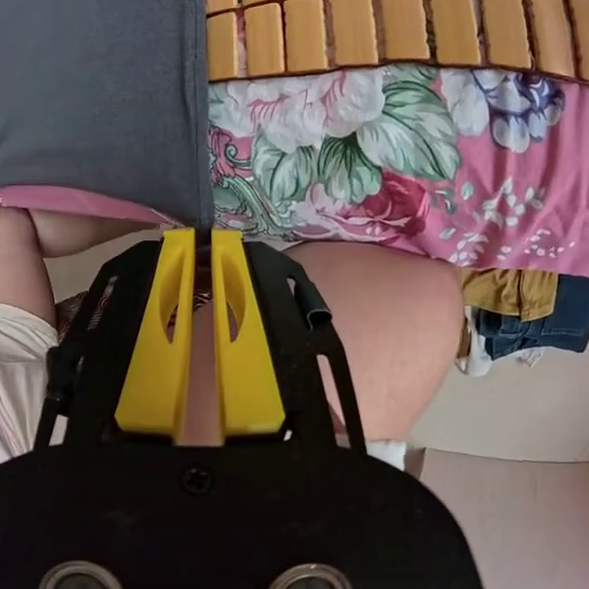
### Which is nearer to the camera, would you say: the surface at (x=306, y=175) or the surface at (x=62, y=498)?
The surface at (x=62, y=498).

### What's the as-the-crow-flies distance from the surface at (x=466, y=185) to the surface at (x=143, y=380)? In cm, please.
Approx. 15.4 centimeters.

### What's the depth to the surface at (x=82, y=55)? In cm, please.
Approx. 15.9 centimeters.

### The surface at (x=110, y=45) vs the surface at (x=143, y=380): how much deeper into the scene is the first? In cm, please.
Approx. 8.5 centimeters.

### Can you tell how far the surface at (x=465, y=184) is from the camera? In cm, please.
Approx. 13.8 centimeters.

